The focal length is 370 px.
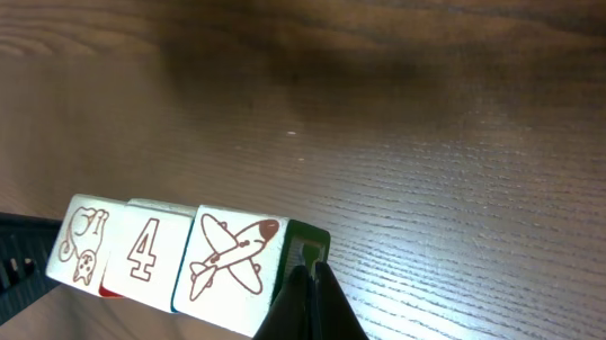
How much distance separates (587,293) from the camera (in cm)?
16.2

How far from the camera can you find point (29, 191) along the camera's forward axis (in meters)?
0.40

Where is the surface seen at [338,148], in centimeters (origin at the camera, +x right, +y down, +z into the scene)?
(2.1, -1.3, 21.5)

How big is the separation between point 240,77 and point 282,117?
0.04m

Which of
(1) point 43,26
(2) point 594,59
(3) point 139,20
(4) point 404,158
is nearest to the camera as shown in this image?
(2) point 594,59

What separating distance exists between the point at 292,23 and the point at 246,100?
0.06 meters

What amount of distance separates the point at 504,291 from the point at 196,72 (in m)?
0.23

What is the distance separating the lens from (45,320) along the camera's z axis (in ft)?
1.33

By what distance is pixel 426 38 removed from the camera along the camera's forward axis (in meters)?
0.19

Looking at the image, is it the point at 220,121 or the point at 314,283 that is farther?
the point at 220,121

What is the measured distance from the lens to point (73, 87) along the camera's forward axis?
1.132ft

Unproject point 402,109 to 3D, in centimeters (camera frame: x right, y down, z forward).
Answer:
(5.3, -3.2, 19.5)

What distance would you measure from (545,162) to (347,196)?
0.10 m

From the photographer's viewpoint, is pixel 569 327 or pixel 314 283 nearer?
pixel 314 283

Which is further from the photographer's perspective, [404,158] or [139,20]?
[139,20]

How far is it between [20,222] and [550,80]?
224 millimetres

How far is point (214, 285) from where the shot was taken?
9.5 cm

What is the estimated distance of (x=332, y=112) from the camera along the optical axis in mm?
215

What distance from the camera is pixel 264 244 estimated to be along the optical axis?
3.70 inches

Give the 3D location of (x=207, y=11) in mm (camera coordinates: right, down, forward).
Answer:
(-68, -113, 256)

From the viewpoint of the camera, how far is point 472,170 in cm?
18.1

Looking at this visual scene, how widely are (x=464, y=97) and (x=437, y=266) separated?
0.289 ft

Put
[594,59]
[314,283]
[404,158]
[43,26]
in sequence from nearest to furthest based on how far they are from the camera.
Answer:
[314,283] < [594,59] < [404,158] < [43,26]
